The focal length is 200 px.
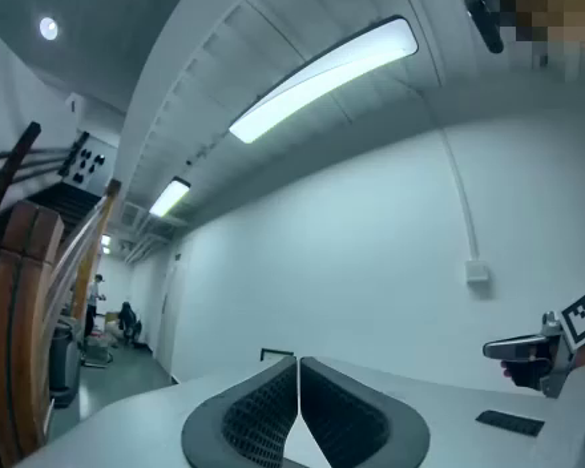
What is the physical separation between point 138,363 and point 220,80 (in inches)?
144.63

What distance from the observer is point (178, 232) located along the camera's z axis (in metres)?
3.528

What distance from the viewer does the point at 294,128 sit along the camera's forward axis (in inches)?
65.33

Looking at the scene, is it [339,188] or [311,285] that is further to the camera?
[339,188]

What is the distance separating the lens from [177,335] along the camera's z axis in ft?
7.216

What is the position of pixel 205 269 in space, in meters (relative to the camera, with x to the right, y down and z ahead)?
(-1.018, 0.397, 2.213)

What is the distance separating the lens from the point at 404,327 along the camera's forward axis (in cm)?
76.0

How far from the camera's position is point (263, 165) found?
7.002ft

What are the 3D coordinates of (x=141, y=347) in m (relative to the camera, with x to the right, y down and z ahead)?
(-2.968, 2.129, 2.995)

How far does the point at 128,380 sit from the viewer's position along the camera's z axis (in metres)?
1.625

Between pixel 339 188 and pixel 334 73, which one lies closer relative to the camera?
pixel 334 73

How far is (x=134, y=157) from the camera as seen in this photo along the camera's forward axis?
176.3 centimetres

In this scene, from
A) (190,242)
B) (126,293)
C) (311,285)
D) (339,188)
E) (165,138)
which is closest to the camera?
(311,285)

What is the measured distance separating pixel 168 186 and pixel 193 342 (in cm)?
173.2

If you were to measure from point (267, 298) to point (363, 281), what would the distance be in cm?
71.0

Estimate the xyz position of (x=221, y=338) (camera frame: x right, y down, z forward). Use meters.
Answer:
(-0.633, 0.908, 1.568)

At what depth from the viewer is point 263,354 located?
822 millimetres

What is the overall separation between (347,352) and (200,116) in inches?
81.88

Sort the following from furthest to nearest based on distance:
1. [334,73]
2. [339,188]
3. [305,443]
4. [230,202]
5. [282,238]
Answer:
[230,202], [282,238], [339,188], [334,73], [305,443]

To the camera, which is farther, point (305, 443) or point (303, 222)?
point (303, 222)

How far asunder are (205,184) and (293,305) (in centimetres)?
206.2

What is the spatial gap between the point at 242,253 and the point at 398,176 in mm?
1379

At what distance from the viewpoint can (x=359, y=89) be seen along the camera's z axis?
1258 millimetres
